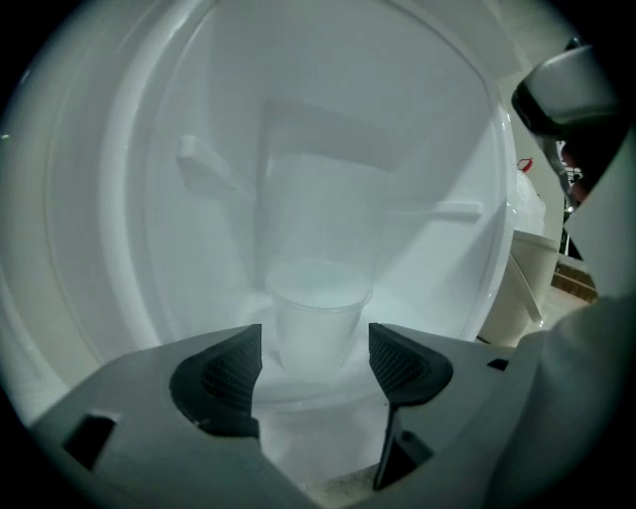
<question>How far from the camera would you say point (292, 122) is? (in mm)</question>
<answer>159</answer>
<question>What distance is point (282, 140) from the camera at? (in mm)</question>
<answer>164</answer>
<question>How much farther from the viewer is point (405, 285) than point (251, 175)? (in mm)</question>
<answer>104</answer>
